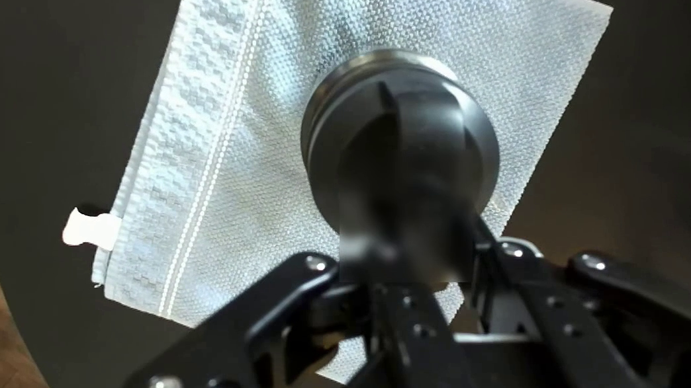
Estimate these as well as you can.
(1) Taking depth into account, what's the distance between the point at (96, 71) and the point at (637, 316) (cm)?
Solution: 41.9cm
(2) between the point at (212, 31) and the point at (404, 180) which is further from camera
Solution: the point at (212, 31)
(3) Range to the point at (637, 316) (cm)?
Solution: 11.2cm
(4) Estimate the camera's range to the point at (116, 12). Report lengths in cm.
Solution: 38.8cm
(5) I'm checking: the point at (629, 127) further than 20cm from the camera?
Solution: yes
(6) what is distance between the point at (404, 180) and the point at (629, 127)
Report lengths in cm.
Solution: 35.5cm
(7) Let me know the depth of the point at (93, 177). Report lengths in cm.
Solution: 43.0cm
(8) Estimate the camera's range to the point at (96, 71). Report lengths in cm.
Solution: 40.1cm
